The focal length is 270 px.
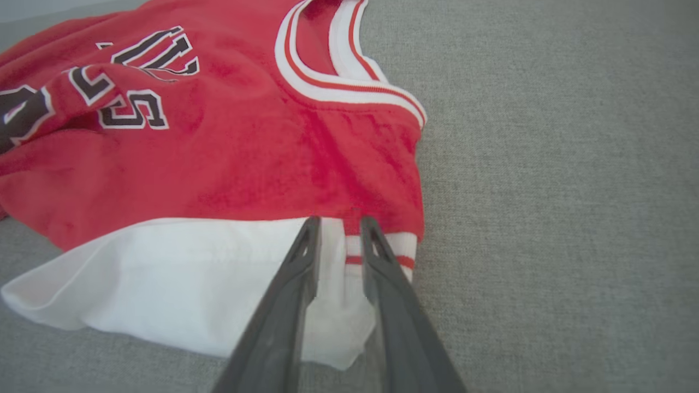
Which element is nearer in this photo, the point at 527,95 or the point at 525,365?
the point at 525,365

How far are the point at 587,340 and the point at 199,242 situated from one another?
152 mm

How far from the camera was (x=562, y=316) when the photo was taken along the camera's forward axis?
9.9 centimetres

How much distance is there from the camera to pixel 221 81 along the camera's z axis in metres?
0.14

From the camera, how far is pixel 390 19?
0.19 metres

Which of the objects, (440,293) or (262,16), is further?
(262,16)

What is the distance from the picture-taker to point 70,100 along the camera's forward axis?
0.14 meters

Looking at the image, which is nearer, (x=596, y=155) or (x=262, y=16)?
(x=596, y=155)

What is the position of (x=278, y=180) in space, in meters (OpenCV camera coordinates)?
(-0.030, -0.007, 0.118)

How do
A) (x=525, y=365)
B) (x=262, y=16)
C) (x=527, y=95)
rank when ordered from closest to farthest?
(x=525, y=365)
(x=527, y=95)
(x=262, y=16)

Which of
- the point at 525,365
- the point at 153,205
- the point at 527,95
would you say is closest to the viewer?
the point at 525,365

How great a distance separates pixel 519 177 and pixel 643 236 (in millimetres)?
55

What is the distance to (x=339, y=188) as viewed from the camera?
117 millimetres

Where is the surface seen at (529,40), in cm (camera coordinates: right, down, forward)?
(11.8, -10.0, 16.8)

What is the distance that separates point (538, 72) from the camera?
0.503ft

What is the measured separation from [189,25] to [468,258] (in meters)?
0.22

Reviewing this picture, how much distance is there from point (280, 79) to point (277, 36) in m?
0.05

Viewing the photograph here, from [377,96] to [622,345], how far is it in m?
0.14

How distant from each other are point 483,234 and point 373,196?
1.99 inches

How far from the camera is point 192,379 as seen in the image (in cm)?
10.4

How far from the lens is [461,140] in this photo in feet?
0.44

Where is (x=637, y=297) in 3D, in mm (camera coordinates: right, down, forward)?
(114, 40, 99)

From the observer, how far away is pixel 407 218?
0.10 meters
